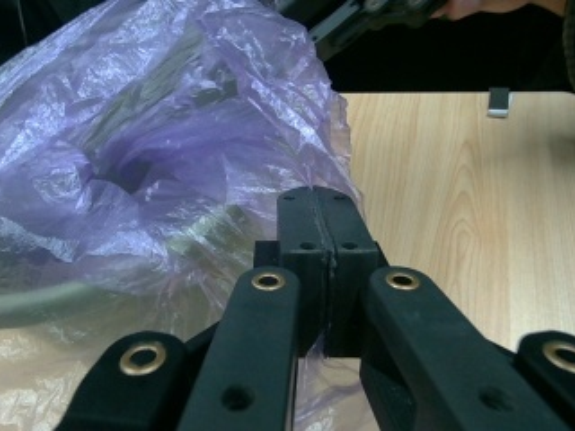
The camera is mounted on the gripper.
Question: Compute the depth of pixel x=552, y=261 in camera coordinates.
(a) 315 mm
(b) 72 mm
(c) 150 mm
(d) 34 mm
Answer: a

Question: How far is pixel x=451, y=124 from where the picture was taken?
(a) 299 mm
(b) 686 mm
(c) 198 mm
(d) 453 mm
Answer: d

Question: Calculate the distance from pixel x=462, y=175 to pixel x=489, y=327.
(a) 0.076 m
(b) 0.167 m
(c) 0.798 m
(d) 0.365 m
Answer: b

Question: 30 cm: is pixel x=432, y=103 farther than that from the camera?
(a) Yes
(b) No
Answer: a

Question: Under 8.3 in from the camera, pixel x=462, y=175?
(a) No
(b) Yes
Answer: a

